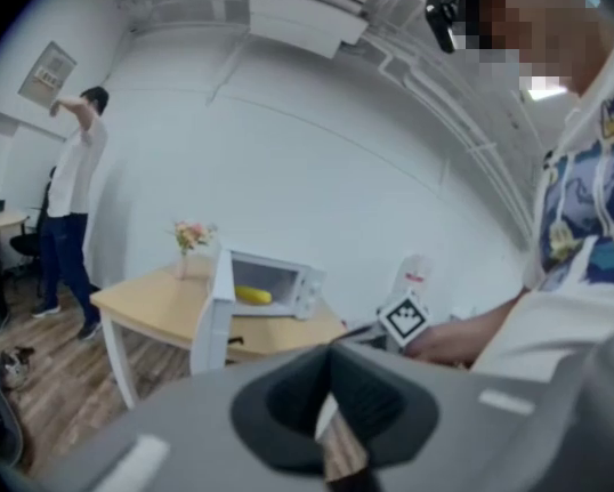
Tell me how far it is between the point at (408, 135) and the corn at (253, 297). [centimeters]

227 centimeters

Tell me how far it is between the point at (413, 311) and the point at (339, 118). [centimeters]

185 centimeters

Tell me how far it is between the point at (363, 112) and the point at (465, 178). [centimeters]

184 centimeters

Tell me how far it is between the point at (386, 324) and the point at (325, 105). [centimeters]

193 centimeters

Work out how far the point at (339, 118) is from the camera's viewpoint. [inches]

58 inches

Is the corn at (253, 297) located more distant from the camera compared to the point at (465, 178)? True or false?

false

